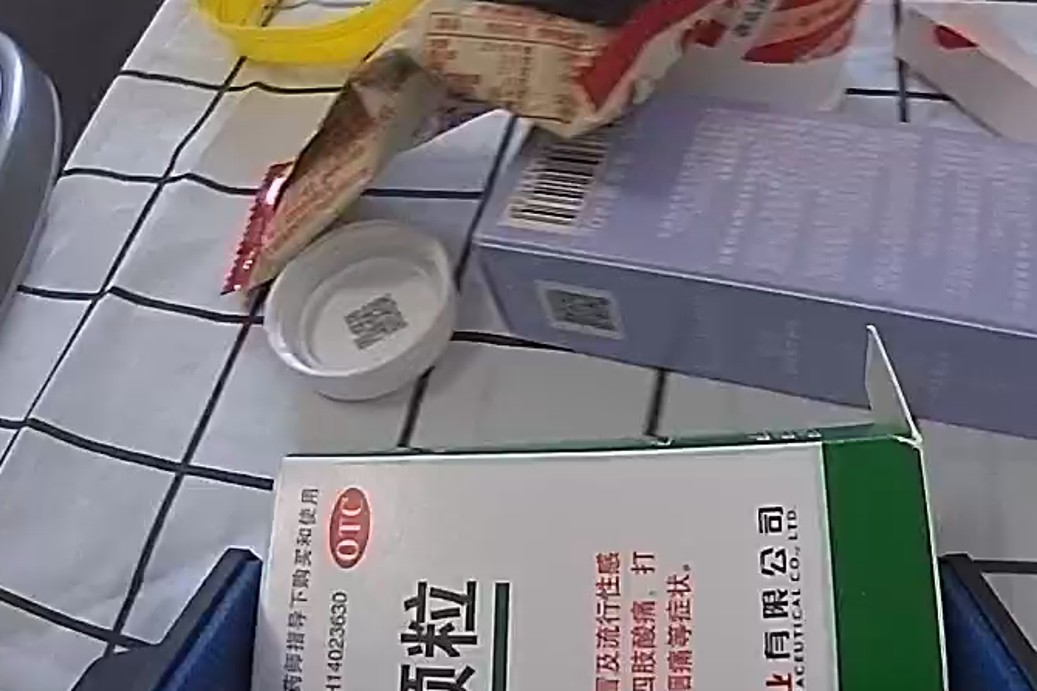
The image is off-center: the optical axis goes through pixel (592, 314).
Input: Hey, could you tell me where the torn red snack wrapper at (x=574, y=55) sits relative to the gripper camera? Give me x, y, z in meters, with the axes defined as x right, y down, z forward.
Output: -0.004, -0.043, 0.156
